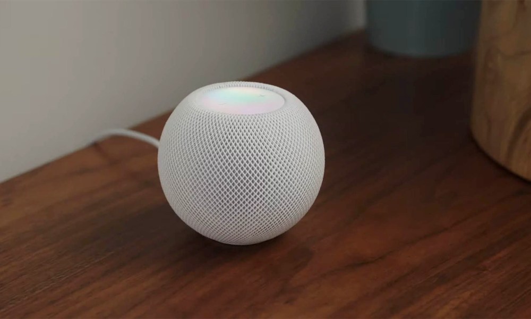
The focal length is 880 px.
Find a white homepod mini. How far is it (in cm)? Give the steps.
Position in the image: (239, 161)
Endpoints: (104, 134), (322, 171)
Size in the image = √((322 - 104)² + (171 - 134)²) = 221 px
Physical size ≈ 12.7 cm
Depth = focal length × physical size / size in the image = 880 × 12.7 / 221 = 50.6 cm
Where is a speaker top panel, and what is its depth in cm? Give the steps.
Position in the image: (240, 100)
Endpoints: (196, 100), (285, 101)
Size in the image = √((285 - 196)² + (101 - 100)²) = 89 px
Physical size ≈ 5.3 cm
Depth = focal length × physical size / size in the image = 880 × 5.3 / 89 = 52.4 cm
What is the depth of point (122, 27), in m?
0.658
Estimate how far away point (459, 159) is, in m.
0.639
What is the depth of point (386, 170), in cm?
62.5
